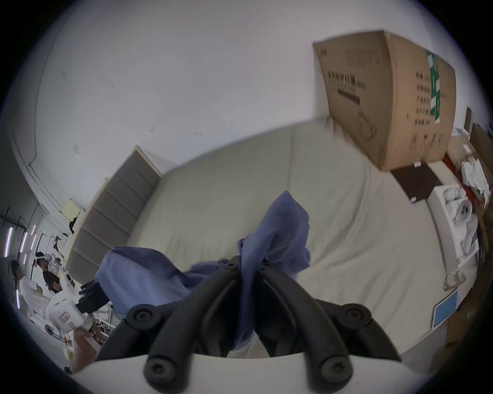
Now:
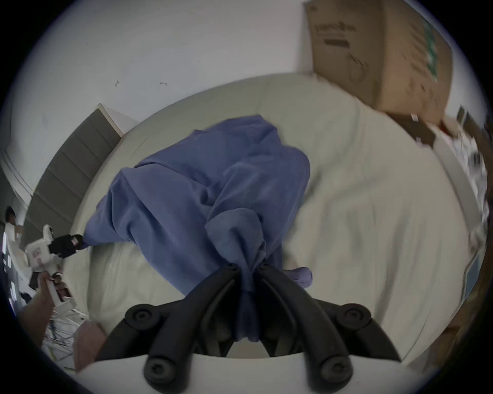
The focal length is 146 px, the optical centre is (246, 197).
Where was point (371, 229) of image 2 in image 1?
[351, 288]
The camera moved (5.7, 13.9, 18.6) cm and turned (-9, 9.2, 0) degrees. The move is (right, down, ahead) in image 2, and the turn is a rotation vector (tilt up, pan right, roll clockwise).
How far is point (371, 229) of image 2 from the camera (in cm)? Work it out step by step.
Same point in image 1: (351, 288)
Lens distortion: too large to triangulate
Depth by eye ≈ 13.0 cm
